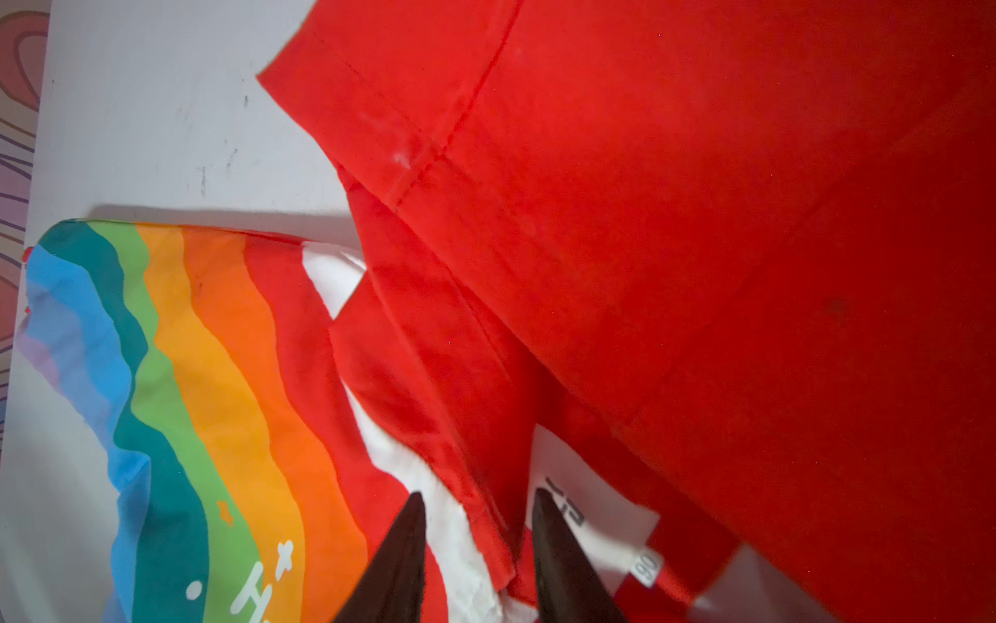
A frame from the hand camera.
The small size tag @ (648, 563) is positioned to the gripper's right.
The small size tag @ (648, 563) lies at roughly 10cm from the camera.
